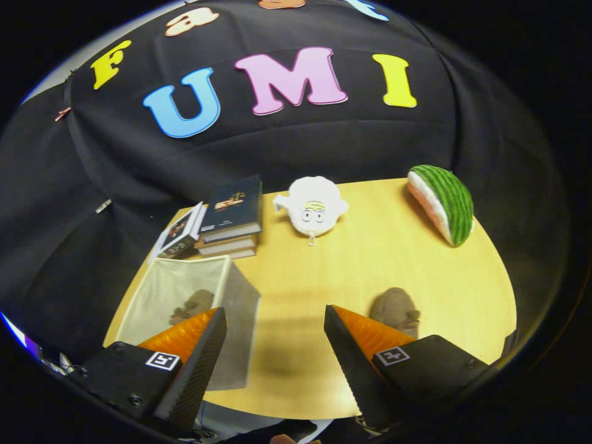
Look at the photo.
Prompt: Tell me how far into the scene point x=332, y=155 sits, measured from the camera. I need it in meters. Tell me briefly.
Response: Close to 0.764 m.

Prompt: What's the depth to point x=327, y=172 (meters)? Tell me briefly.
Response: 0.814 m from the camera.

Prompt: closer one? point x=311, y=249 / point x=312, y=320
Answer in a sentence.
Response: It looks like point x=312, y=320 is nearer.

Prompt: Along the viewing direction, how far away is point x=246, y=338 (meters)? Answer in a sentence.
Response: It's about 0.306 m away.

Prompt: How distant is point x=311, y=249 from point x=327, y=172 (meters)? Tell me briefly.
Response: Straight line: 0.449 m.

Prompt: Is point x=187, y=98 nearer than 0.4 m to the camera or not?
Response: No.

